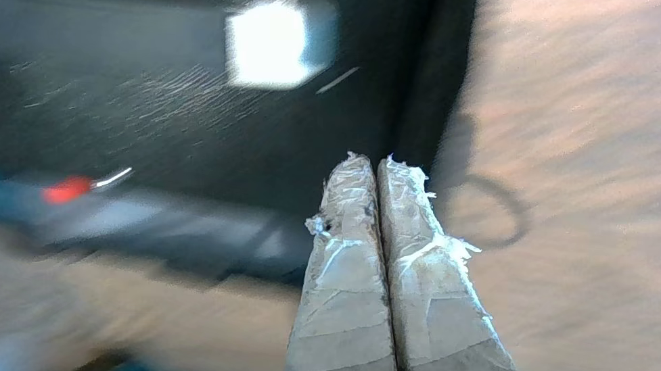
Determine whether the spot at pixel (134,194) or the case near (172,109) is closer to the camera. The case near (172,109)
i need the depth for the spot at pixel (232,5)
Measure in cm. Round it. 30 cm
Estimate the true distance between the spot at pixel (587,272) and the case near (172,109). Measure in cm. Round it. 37 cm
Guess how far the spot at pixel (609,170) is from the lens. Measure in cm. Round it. 31 cm
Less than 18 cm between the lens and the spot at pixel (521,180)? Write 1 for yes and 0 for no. 0
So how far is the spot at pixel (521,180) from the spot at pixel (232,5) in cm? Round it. 24 cm
